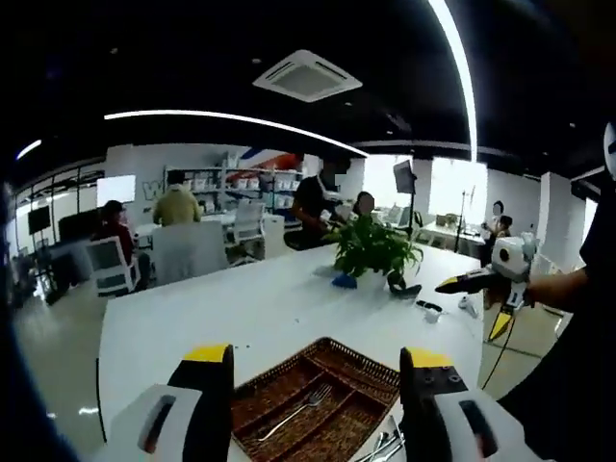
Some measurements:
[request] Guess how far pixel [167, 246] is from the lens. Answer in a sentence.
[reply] Looking through the camera, pixel [167, 246] is about 93.5 cm away.
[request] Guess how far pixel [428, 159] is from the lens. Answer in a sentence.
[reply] Looking through the camera, pixel [428, 159] is about 421.8 cm away.
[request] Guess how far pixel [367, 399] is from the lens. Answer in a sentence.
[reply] Looking through the camera, pixel [367, 399] is about 32.5 cm away.
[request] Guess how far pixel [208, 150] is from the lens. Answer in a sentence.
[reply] Looking through the camera, pixel [208, 150] is about 369.0 cm away.
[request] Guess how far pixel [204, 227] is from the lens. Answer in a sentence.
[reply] Looking through the camera, pixel [204, 227] is about 108.1 cm away.
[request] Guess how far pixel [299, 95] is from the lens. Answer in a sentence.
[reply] Looking through the camera, pixel [299, 95] is about 194.1 cm away.
